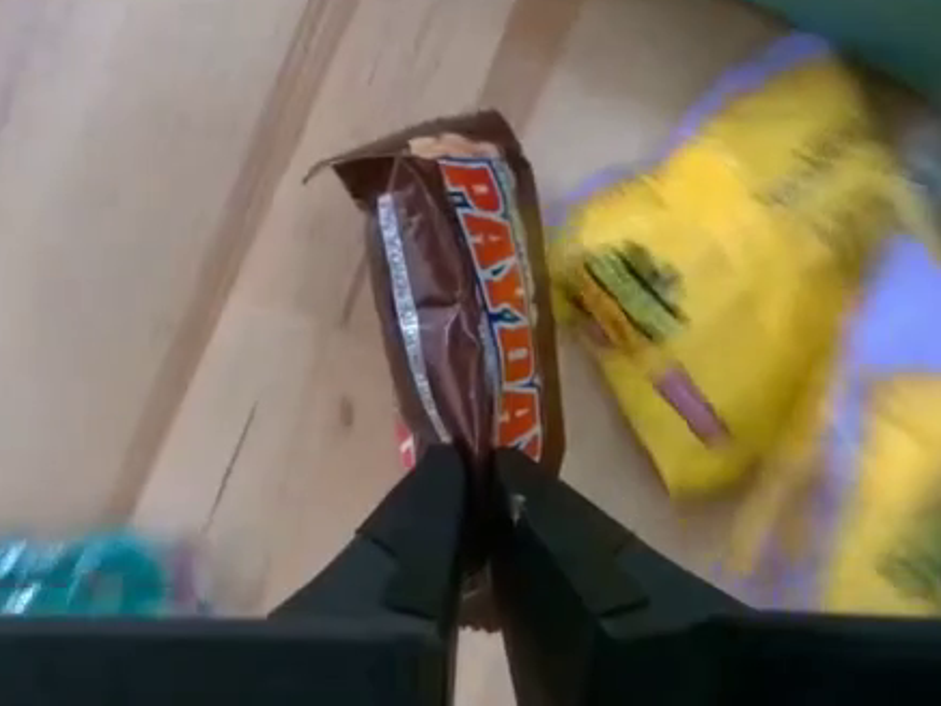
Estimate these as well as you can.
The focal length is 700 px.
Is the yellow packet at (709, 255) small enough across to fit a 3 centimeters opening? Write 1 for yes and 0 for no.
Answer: 0
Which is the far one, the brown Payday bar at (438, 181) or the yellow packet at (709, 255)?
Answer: the yellow packet
